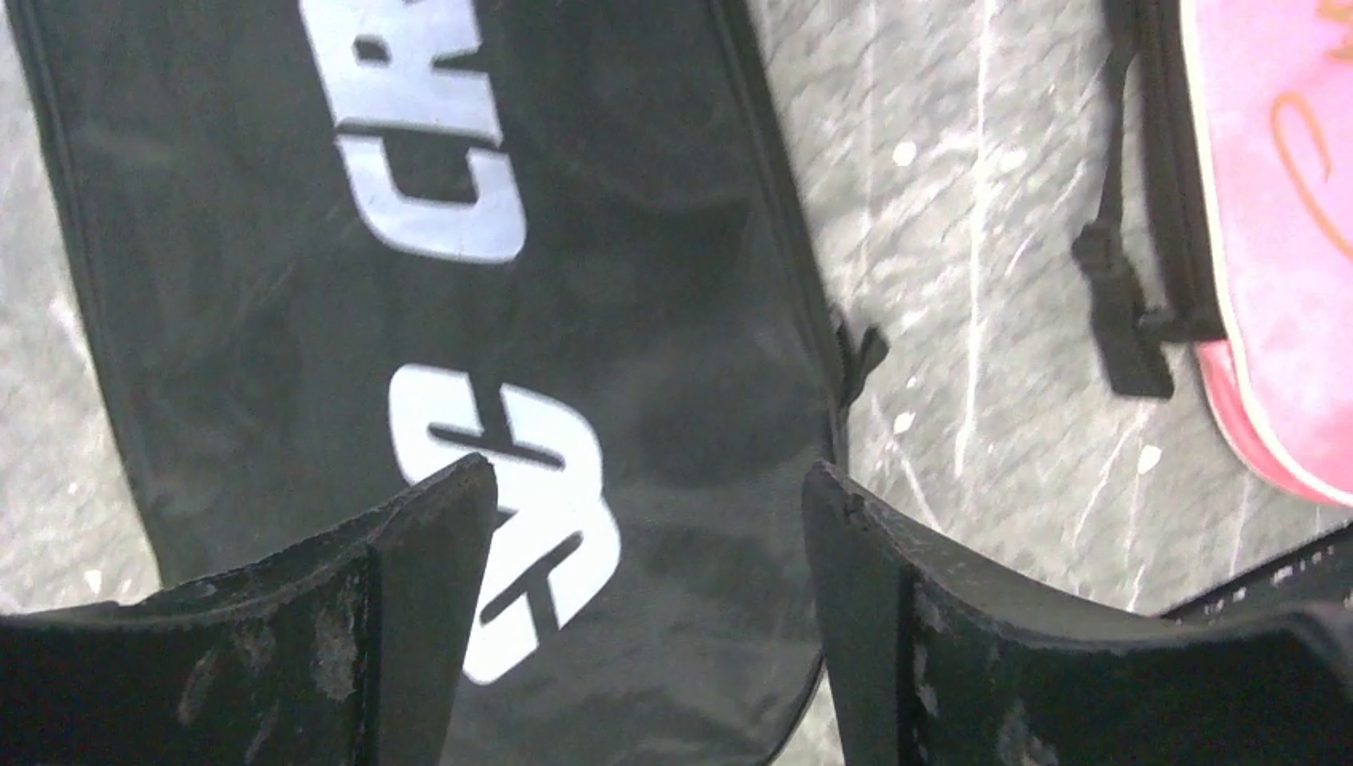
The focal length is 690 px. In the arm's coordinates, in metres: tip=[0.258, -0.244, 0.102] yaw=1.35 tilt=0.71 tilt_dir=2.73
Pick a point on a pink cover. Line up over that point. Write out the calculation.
Pink cover: at (1270, 47)
Where the gripper would land: (615, 389)
Error right in the image ≈ 0.199 m
Error up in the image ≈ 0.111 m
Image right, in the arm's axes = (cos(yaw), sin(yaw)) = (cos(1.35), sin(1.35)) = (0.219, 0.976)
Image up, in the arm's axes = (-sin(yaw), cos(yaw)) = (-0.976, 0.219)
Move = error right · image right + error up · image up = 0.199 · (0.219, 0.976) + 0.111 · (-0.976, 0.219) = (-0.065, 0.219) m
Goal = tip + move = (0.258, -0.244) + (-0.065, 0.219) = (0.193, -0.025) m
Length of the move = √((-0.065)² + 0.219²) = 0.228 m
Lined up before the move (within 0.02 m)? 0.228 ≥ 0.02, so no
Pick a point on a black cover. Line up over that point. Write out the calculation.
Black cover: at (434, 219)
Where the gripper would land: (615, 389)
Error right in the image ≈ -0.056 m
Error up in the image ≈ 0.055 m
Image right, in the arm's axes = (cos(yaw), sin(yaw)) = (cos(1.35), sin(1.35)) = (0.219, 0.976)
Image up, in the arm's axes = (-sin(yaw), cos(yaw)) = (-0.976, 0.219)
Move = error right · image right + error up · image up = -0.056 · (0.219, 0.976) + 0.055 · (-0.976, 0.219) = (-0.066, -0.043) m
Goal = tip + move = (0.258, -0.244) + (-0.066, -0.043) = (0.192, -0.287) m
Length of the move = √((-0.066)² + (-0.043)²) = 0.079 m
Lined up before the move (within 0.02 m)? 0.079 ≥ 0.02, so no
